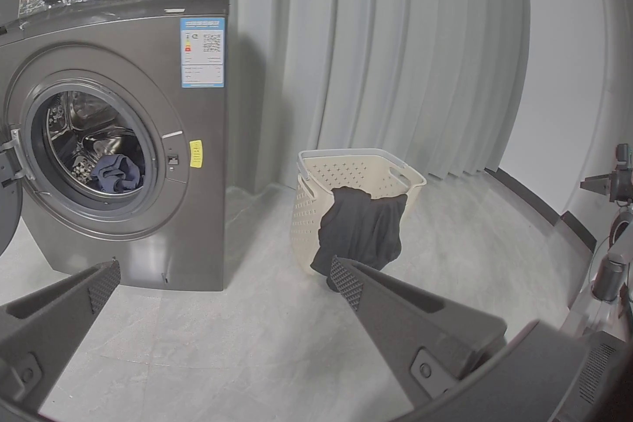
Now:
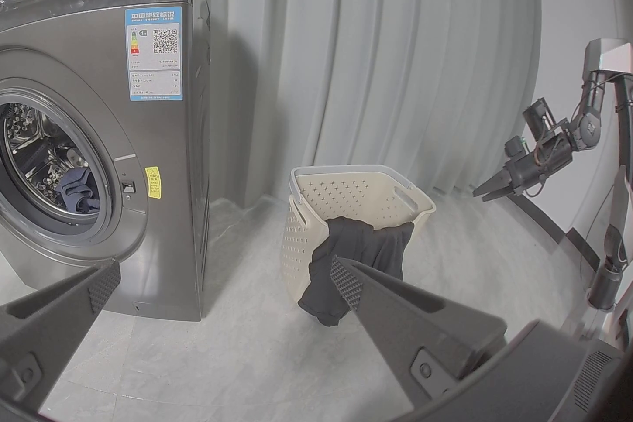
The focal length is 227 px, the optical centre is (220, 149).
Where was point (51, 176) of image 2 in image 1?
[80, 166]
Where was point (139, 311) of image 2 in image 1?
[167, 284]
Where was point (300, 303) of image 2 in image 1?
[312, 266]
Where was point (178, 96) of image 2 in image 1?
[220, 84]
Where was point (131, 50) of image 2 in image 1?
[185, 49]
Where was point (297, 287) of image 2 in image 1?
[308, 255]
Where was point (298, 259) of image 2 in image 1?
[307, 231]
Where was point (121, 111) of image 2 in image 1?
[173, 96]
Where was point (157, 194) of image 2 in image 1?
[198, 164]
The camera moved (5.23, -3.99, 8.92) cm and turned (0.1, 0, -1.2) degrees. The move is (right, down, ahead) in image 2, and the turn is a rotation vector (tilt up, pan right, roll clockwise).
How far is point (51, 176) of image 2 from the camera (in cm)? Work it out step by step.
Same point in image 1: (80, 166)
Lens distortion: too large to triangulate
Estimated depth: about 61.7 cm
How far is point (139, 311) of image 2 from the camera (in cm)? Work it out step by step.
Same point in image 1: (167, 284)
Lens distortion: too large to triangulate
Estimated depth: about 50.7 cm
